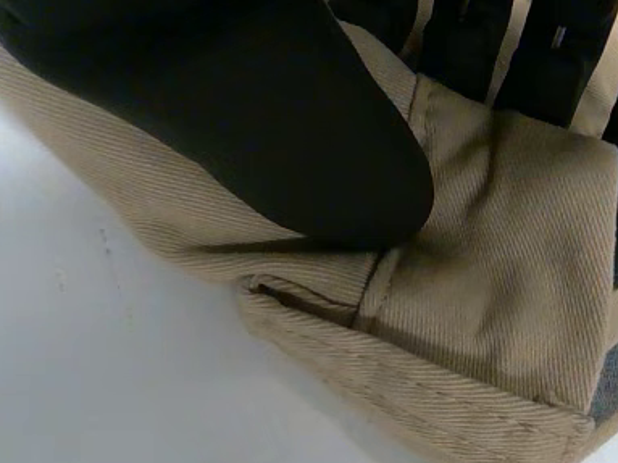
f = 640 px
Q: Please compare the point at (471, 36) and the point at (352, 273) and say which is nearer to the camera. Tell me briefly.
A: Should be the point at (352, 273).
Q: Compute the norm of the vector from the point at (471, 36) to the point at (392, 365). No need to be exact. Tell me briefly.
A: Just about 0.08m.
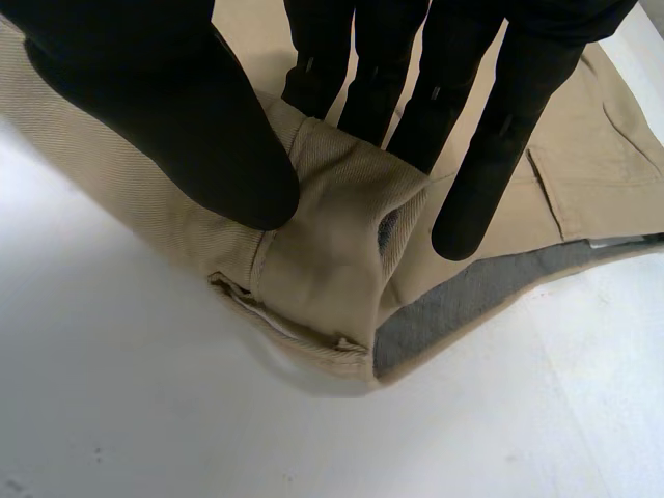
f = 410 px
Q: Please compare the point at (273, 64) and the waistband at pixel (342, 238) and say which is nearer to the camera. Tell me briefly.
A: Should be the waistband at pixel (342, 238).
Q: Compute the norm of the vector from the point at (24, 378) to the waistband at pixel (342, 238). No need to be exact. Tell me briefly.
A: Just about 0.09m.
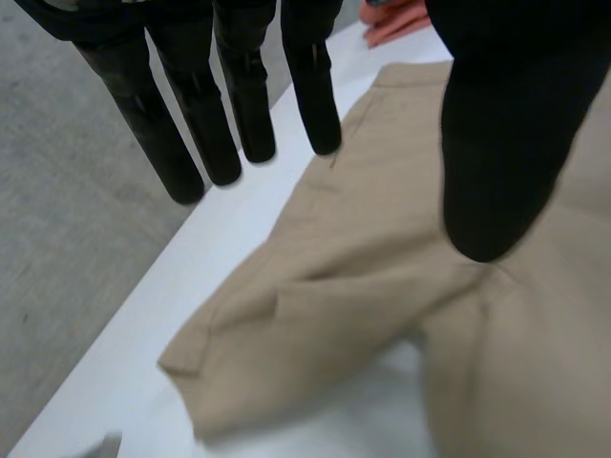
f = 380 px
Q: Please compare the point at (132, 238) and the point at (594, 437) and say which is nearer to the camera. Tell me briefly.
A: Should be the point at (594, 437).
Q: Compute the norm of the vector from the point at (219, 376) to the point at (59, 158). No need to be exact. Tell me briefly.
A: Just about 0.42m.
